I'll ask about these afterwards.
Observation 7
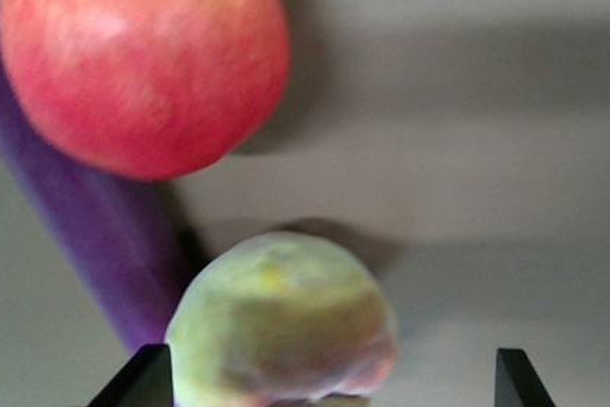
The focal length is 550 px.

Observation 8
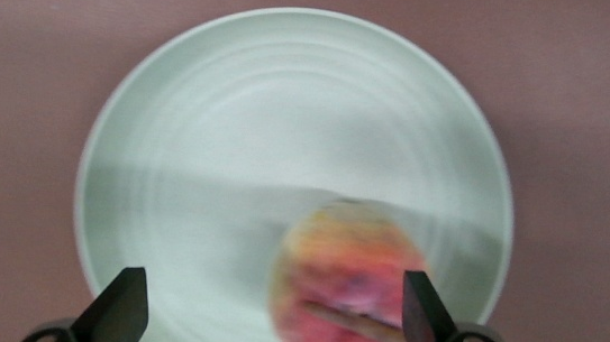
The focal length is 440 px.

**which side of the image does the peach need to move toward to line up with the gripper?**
left

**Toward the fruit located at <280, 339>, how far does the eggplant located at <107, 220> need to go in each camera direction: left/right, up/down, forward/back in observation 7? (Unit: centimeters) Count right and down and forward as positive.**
(6.7, 3.2, -2.9)

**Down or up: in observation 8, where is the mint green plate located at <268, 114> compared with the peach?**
up

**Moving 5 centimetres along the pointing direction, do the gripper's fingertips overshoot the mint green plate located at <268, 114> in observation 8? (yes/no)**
No

